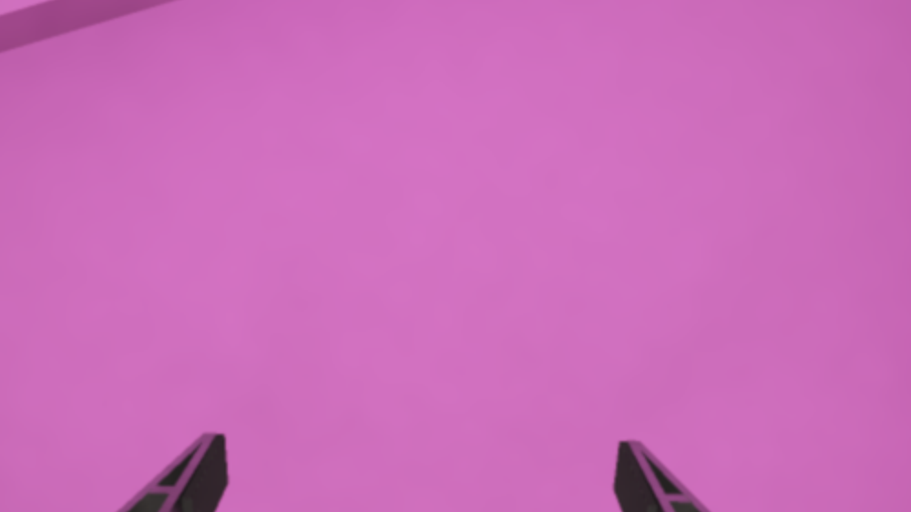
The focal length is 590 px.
how far is the tray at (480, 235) in front of gripper along the direction its pointing
=> 13 mm
Would lining up on the tray mean heading right?
1: No
2: Yes
=> 2
distance from fingertips to pixel (818, 409)?
1: 457 mm
2: 221 mm
3: 107 mm
4: 52 mm
=> 3
How far ahead, along the approach direction, is pixel (662, 230) from the gripper fingers?
1: 13 mm
2: 56 mm
3: 27 mm
=> 1
